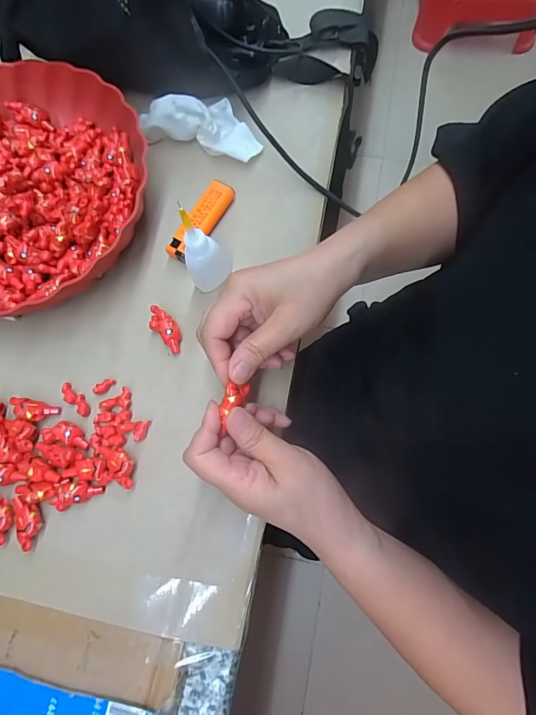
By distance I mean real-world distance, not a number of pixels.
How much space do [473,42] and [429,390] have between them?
5.617 ft

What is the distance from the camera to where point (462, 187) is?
0.302 meters

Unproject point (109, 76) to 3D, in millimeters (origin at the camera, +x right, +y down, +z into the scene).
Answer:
(-155, -274, 377)

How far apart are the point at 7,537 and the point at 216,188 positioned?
328 millimetres

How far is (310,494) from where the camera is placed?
24.3 cm

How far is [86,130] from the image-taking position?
0.368 metres

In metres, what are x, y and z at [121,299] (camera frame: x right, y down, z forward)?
(-0.128, -0.050, 0.337)

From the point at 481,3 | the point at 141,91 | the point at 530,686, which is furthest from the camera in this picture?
the point at 481,3

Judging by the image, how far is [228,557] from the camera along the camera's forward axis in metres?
0.281

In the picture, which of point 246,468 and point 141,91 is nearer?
point 246,468

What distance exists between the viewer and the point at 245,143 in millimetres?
367

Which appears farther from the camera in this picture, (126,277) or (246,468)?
(126,277)

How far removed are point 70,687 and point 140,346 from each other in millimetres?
244

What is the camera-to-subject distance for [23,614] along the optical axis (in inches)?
10.93

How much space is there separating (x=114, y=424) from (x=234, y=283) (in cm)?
15.3

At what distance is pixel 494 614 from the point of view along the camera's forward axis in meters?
0.244

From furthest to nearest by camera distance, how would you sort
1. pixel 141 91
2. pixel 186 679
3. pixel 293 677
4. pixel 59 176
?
pixel 293 677, pixel 141 91, pixel 59 176, pixel 186 679

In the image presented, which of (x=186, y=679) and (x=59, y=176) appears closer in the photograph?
(x=186, y=679)

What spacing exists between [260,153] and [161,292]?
16.7 centimetres

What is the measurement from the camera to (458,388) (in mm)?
230

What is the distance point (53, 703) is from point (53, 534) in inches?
4.18

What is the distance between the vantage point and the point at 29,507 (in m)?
0.287

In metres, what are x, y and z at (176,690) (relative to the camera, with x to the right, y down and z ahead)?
(-0.062, 0.226, 0.262)
